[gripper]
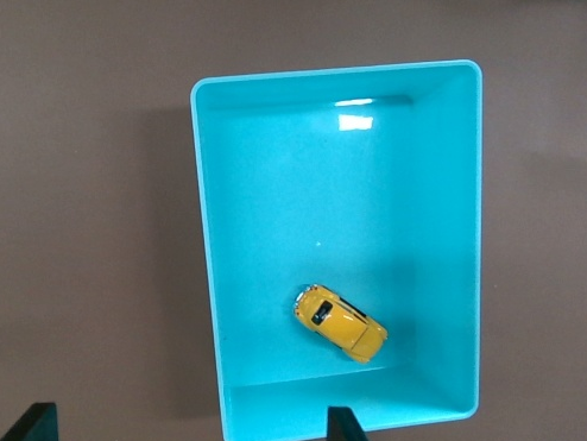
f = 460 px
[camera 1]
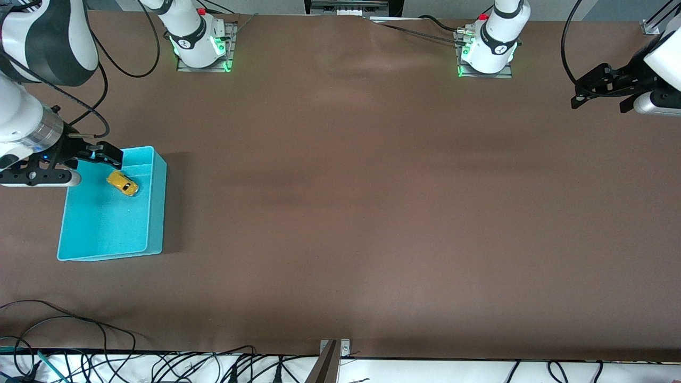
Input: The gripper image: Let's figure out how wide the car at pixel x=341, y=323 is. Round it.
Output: The physical width of the car at pixel x=341, y=323 comes out to 4 cm.
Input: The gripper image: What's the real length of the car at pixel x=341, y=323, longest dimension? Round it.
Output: The longest measurement of the car at pixel x=341, y=323 is around 10 cm.
